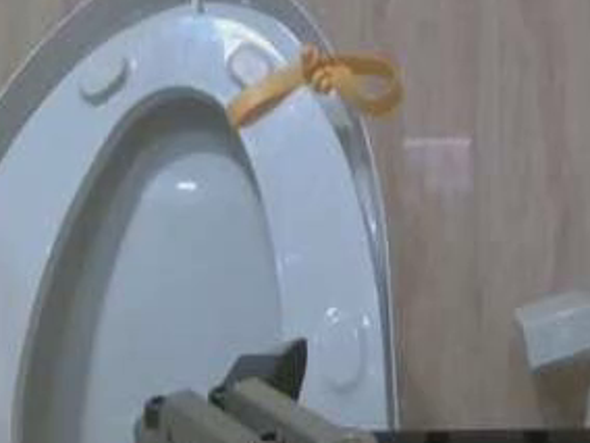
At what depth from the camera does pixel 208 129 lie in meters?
0.633

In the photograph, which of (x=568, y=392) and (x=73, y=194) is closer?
(x=73, y=194)

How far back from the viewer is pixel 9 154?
2.137 ft

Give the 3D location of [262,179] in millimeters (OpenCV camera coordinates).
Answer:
(-23, -27, 586)

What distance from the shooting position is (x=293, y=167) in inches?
22.70

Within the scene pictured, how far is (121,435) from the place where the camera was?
2.011 ft

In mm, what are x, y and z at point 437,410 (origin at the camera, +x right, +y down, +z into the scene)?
(186, 184, 878)

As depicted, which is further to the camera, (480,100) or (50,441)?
(480,100)

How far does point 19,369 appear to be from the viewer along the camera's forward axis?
0.602 m

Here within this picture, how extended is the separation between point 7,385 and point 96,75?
201mm

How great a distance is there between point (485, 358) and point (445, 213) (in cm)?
15.4

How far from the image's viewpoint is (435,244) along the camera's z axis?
2.949 feet

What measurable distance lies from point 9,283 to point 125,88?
150mm

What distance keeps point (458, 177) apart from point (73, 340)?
0.494 m

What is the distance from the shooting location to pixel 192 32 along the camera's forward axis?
2.097 feet

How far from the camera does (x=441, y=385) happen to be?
0.890 meters

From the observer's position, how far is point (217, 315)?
0.614m

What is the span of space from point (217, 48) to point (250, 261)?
0.145 metres

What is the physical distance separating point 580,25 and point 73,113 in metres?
0.640

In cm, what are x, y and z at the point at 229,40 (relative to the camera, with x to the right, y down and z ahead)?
(-5.5, -12.2, 62.9)

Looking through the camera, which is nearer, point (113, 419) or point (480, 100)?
point (113, 419)
